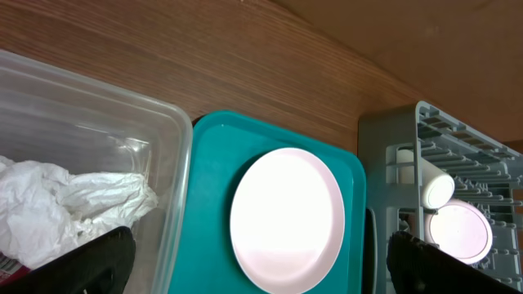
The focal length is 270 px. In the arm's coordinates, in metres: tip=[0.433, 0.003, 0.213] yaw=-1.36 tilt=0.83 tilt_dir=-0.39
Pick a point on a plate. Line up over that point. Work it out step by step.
Plate: at (288, 211)
Spot straight below the gripper: (175, 220)
Error right in the picture: about 0.177 m
Error up in the picture: about 0.001 m
Picture right, in the arm's axes = (cos(yaw), sin(yaw)) = (cos(-1.36), sin(-1.36)) = (0.209, -0.978)
Picture up, in the arm's axes = (-sin(yaw), cos(yaw)) = (0.978, 0.209)
Move = error right * picture right + error up * picture up = 0.177 * (0.209, -0.978) + 0.001 * (0.978, 0.209) = (0.038, -0.173) m
Target = tip + move = (0.433, 0.003) + (0.038, -0.173) = (0.471, -0.170) m
Distance to move = sqrt(0.038^2 + (-0.173)^2) = 0.177 m
Lined up before moving (within 0.02 m)? 0.177 >= 0.02, so no
